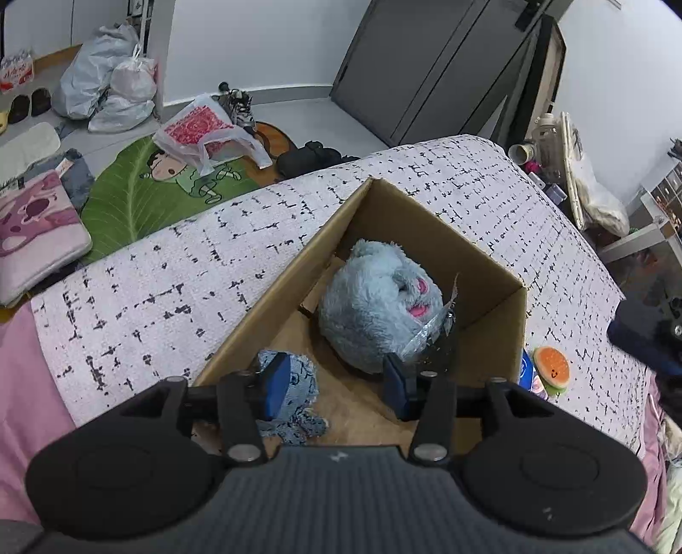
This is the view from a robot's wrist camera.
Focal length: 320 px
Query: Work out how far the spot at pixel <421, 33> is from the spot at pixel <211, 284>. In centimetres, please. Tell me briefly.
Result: approx 141.4 cm
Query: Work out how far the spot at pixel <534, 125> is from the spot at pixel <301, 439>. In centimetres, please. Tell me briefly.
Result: approx 100.1 cm
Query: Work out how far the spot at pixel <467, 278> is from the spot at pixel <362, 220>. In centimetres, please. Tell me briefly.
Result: approx 9.9 cm
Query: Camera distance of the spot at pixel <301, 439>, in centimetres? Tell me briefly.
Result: Roughly 19.4 cm from the viewpoint.
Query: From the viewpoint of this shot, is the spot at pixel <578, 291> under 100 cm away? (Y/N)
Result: Y.
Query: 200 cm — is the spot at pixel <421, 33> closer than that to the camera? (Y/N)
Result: Y.
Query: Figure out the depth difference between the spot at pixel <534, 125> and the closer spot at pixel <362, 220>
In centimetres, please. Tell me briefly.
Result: I'd say 47.8 cm.
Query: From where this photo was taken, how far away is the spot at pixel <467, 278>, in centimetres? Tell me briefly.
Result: The camera is 24.6 cm from the spot at pixel <467, 278>.
